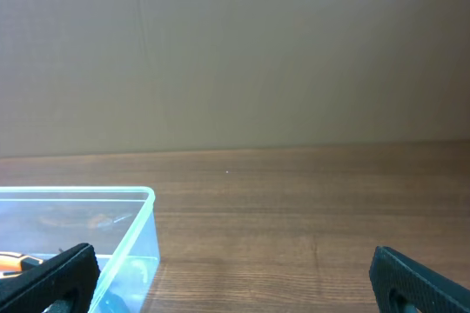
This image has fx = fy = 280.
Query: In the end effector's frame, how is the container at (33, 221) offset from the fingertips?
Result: 25.0 centimeters to the left; 14.6 centimeters down; 20.7 centimeters forward
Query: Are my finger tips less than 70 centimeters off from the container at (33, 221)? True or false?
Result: true
